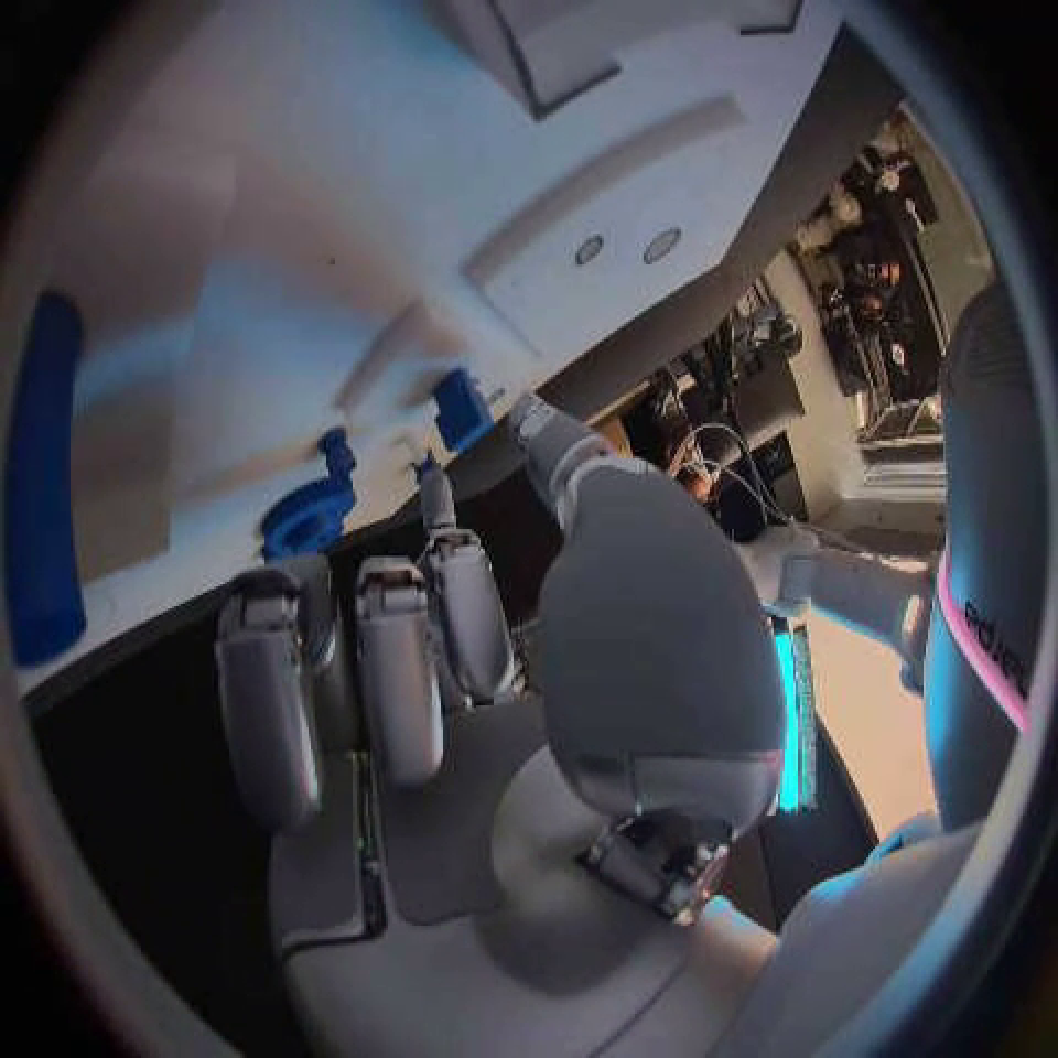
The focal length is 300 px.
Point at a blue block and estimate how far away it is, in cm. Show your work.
Position in the image: (459, 406)
Edges: (437, 421), (484, 397)
Apparent size = √((484 - 437)² + (421 - 397)²) = 53 px
Real size ≈ 2.3 cm
Depth = focal length · real size / apparent size = 300 · 2.3 / 53 = 13.0 cm
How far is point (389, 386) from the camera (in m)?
0.106
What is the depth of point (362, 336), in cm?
8.2
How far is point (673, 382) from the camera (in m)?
1.114
